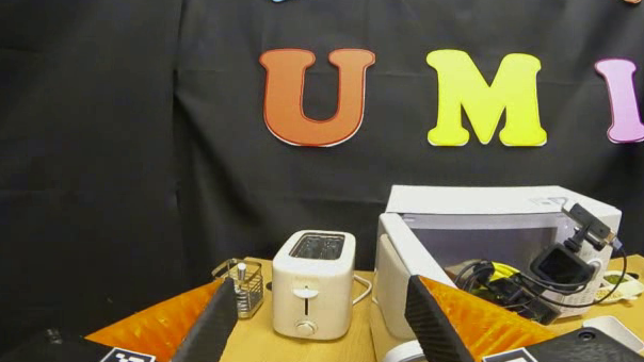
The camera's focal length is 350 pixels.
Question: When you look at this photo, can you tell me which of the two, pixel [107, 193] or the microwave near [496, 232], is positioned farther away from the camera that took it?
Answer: Looks like pixel [107, 193].

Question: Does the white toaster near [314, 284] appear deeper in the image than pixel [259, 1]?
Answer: no

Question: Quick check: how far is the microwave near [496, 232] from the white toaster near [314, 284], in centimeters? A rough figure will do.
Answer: Approximately 30 cm.

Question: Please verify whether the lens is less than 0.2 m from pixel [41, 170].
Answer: no

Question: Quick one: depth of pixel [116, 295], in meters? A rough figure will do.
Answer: Looks like 0.72 m.

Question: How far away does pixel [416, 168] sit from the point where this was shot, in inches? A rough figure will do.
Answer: Approximately 35 in.

